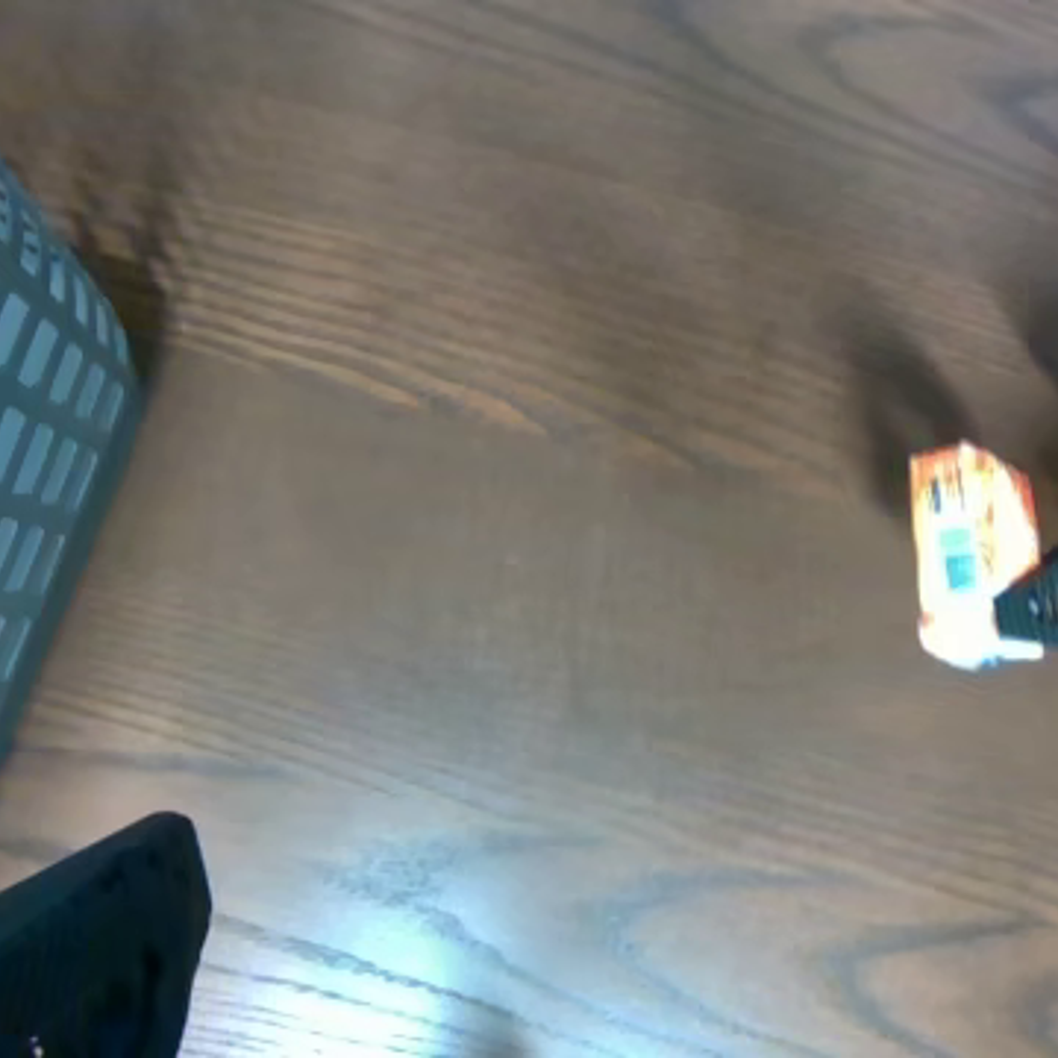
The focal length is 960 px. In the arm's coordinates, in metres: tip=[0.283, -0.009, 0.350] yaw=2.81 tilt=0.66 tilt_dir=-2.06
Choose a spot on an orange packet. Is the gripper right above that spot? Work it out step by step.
Orange packet: pixel (977, 512)
Where the gripper would land: (563, 749)
Offset right in the picture ≈ 0.148 m
Offset up in the picture ≈ 0.091 m
Picture right, in the arm's axes = (cos(yaw), sin(yaw)) = (cos(2.81), sin(2.81)) = (-0.946, 0.326)
Picture up, in the arm's axes = (-sin(yaw), cos(yaw)) = (-0.326, -0.946)
Move = offset right × picture right + offset up × picture up = 0.148 × (-0.946, 0.326) + 0.091 × (-0.326, -0.946) = (-0.170, -0.038) m
Target = tip + move = (0.283, -0.009) + (-0.170, -0.038) = (0.113, -0.047) m
Length of the move = √((-0.170)² + (-0.038)²) = 0.174 m
Lined up (within 0.02 m)? 0.174 ≥ 0.02, so no
